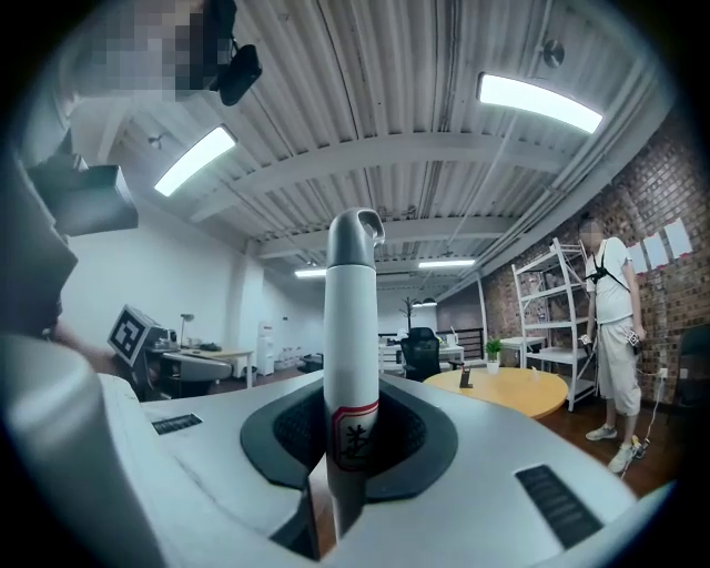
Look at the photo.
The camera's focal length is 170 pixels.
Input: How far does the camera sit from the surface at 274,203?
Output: Approx. 141.4 inches
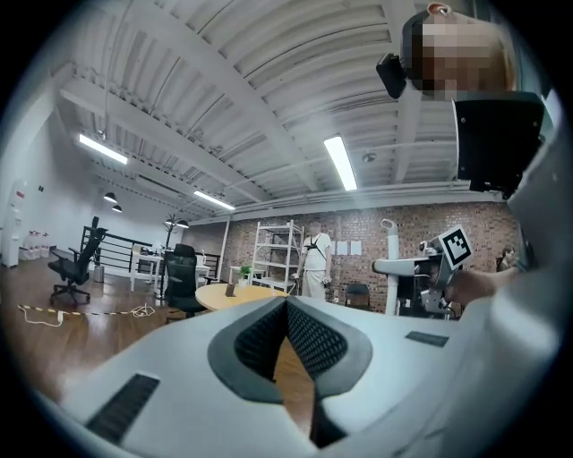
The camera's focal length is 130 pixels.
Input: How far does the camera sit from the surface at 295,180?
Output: Approx. 191.1 inches
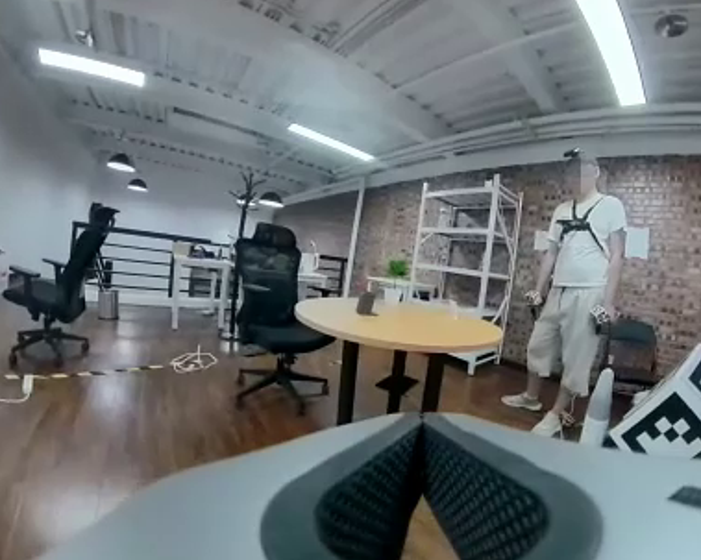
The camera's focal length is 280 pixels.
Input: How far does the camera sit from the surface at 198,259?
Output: Approx. 186.3 inches
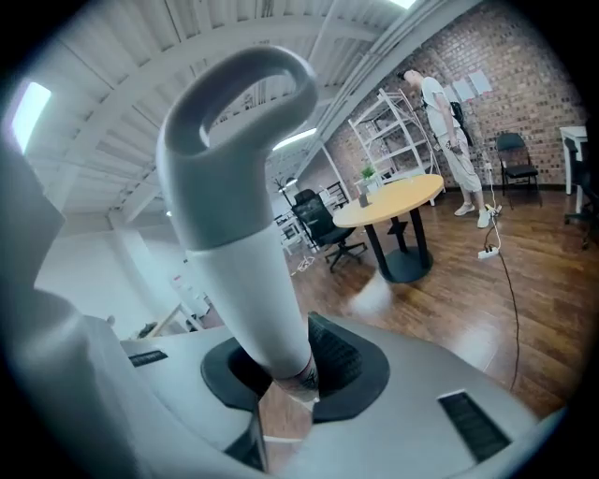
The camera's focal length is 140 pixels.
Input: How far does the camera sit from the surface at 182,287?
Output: Approx. 157.6 inches
